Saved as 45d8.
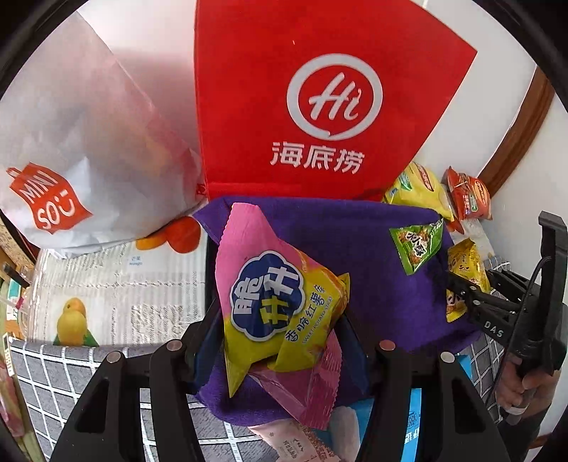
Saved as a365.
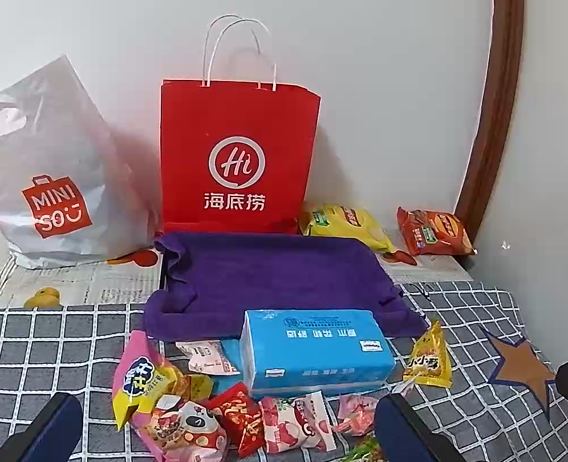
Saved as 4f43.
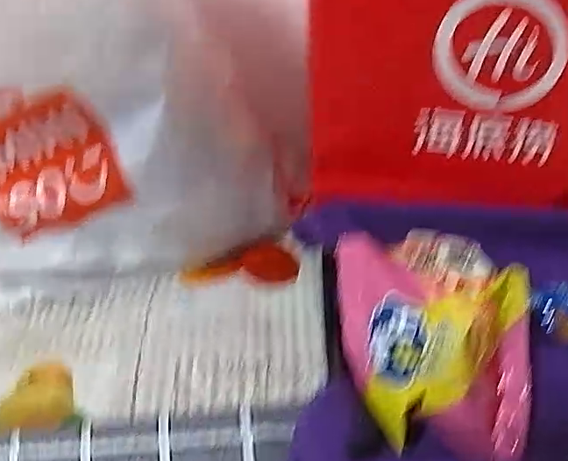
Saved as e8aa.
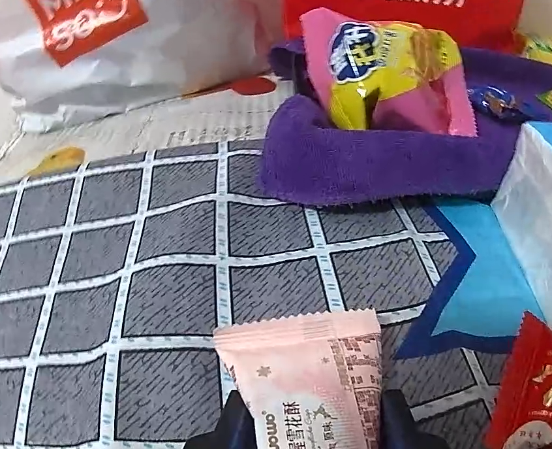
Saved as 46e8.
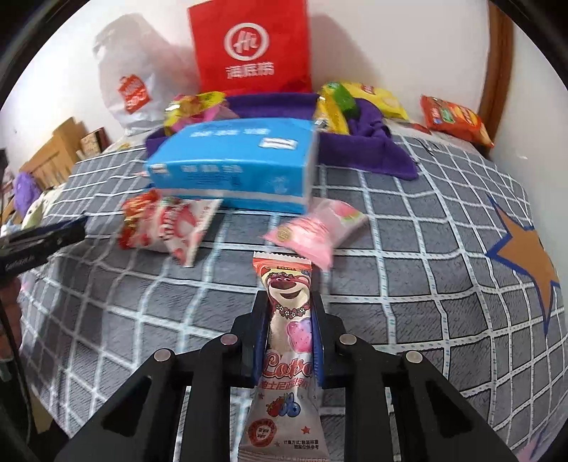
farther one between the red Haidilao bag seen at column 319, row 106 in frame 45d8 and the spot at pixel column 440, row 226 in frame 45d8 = spot at pixel column 440, row 226 in frame 45d8
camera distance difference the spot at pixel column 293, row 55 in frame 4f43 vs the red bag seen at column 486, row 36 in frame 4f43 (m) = 0.122
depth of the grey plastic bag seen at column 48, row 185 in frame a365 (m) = 0.406
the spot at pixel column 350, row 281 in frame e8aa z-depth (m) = 0.155
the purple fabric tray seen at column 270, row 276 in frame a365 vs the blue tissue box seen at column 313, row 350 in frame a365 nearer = blue tissue box
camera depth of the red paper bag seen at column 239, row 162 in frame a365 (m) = 0.522
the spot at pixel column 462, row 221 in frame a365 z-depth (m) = 0.807
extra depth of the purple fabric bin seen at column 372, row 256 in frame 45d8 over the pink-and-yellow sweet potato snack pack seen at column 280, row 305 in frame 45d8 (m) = 0.165
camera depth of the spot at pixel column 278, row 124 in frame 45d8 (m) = 0.164
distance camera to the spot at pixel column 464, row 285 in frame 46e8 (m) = 0.130
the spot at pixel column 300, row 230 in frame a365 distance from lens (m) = 0.630
